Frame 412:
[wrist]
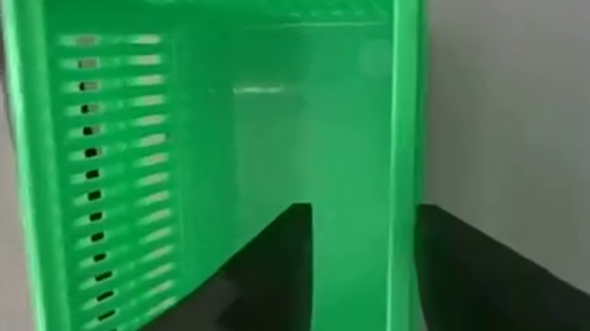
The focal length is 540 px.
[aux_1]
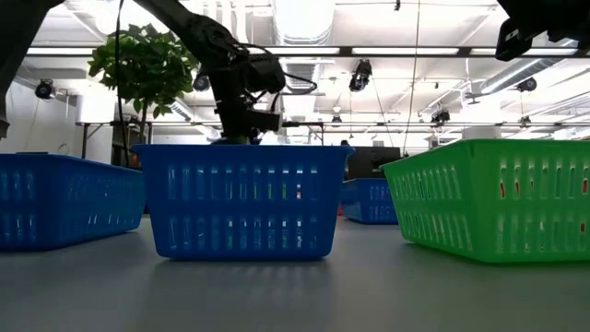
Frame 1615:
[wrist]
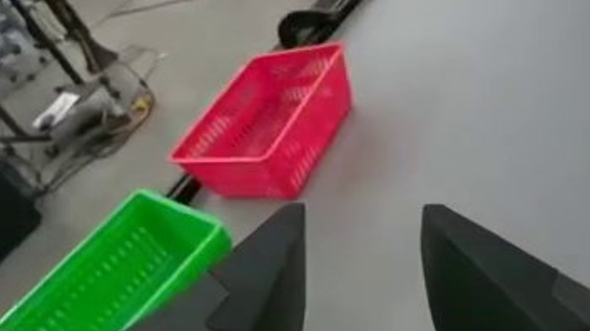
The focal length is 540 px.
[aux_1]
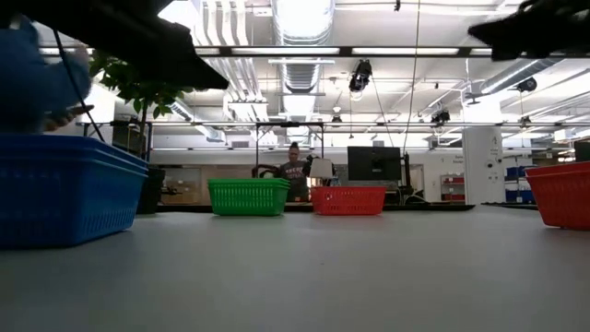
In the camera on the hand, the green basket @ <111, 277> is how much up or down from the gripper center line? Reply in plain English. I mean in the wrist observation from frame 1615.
Around 7.2 inches down, I think.
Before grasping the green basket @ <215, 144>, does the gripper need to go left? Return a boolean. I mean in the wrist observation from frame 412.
True
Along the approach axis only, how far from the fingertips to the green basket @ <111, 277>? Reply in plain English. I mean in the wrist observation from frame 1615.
I'd say 9.6 inches.
